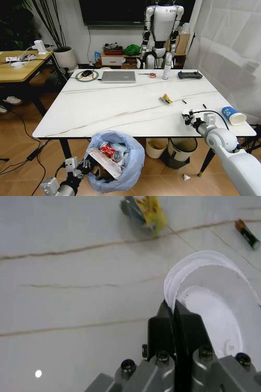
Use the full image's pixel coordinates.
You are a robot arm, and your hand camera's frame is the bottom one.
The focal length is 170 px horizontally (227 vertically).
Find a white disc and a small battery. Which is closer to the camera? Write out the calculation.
White disc: at (222, 313), depth ~ 15.9 cm
Small battery: at (247, 234), depth ~ 22.2 cm
Depths: 15.9 < 22.2
Closer to the camera: white disc
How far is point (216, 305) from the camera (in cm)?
16.1
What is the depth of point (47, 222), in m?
0.268
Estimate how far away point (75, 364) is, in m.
0.146
